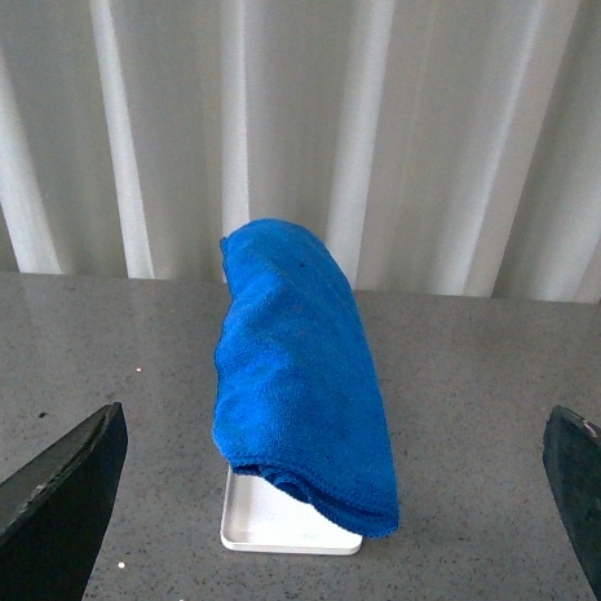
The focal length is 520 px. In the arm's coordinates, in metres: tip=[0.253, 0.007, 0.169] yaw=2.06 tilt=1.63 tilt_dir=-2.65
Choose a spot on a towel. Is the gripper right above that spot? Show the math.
Towel: pixel (296, 363)
Going straight down, the gripper lands: below the picture
Error right in the picture ≈ 0.003 m
Error up in the picture ≈ 0.204 m
Picture right, in the arm's axes = (cos(yaw), sin(yaw)) = (cos(2.06), sin(2.06)) = (-0.470, 0.883)
Picture up, in the arm's axes = (-sin(yaw), cos(yaw)) = (-0.883, -0.470)
Move = error right · picture right + error up · picture up = 0.003 · (-0.470, 0.883) + 0.204 · (-0.883, -0.470) = (-0.182, -0.093) m
Goal = tip + move = (0.253, 0.007) + (-0.182, -0.093) = (0.071, -0.086) m
Length of the move = √((-0.182)² + (-0.093)²) = 0.204 m
Lined up (within 0.02 m)? 0.204 ≥ 0.02, so no
